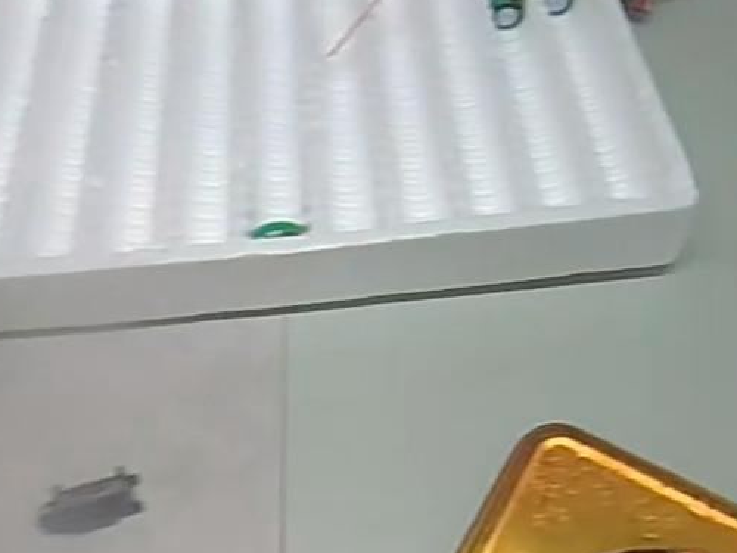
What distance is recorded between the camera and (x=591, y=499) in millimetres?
339

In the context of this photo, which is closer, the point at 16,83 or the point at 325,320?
the point at 325,320

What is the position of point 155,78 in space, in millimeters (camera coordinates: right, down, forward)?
(-107, -102, 464)

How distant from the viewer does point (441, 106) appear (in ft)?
1.47

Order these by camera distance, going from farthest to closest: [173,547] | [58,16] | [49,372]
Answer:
[58,16]
[49,372]
[173,547]

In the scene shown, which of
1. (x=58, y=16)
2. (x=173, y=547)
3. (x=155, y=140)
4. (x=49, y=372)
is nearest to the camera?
(x=173, y=547)

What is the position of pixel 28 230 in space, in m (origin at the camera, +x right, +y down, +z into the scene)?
(-0.147, -0.021, 0.407)

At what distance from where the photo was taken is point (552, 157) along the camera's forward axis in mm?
437

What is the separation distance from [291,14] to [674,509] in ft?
1.06

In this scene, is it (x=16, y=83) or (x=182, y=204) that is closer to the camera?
(x=182, y=204)

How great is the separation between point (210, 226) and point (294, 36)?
13.5 cm

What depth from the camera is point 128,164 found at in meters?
0.43

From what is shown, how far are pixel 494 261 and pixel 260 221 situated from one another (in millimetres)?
108

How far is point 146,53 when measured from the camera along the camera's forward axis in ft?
1.56

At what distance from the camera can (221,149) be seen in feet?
1.44

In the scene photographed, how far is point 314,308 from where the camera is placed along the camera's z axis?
400 millimetres

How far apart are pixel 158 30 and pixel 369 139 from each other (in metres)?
0.14

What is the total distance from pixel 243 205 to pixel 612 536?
215 mm

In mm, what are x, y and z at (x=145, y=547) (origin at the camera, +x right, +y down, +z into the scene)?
(-82, 101, 348)

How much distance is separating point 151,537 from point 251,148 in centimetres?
18.4

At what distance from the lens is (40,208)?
16.42 inches

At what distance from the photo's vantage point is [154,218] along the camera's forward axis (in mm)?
411
